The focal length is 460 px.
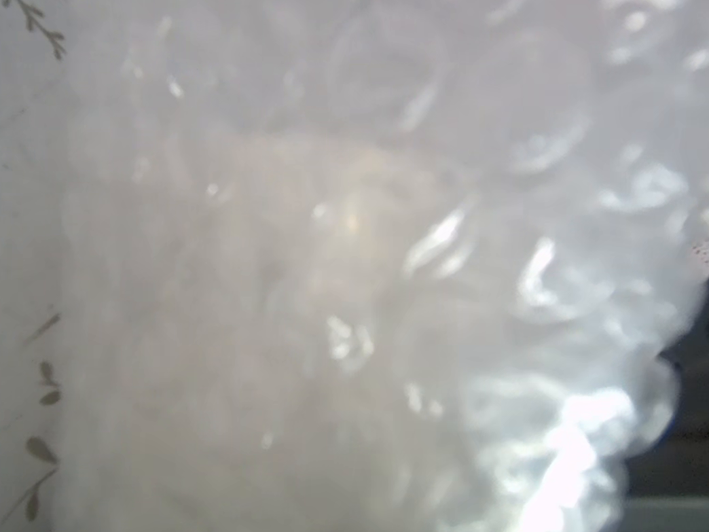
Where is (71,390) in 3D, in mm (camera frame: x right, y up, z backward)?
(-54, -22, -79)

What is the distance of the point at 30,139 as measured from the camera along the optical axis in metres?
0.080

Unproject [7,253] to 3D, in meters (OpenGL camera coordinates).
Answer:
(-0.067, 0.002, -0.078)

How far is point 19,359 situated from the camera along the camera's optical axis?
0.262 ft

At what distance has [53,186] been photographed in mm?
84

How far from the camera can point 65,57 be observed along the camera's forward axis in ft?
0.272

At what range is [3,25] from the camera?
0.238 feet

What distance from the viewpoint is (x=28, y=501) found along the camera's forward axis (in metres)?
0.081

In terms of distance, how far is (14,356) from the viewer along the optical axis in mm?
79

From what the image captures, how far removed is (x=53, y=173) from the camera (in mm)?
84
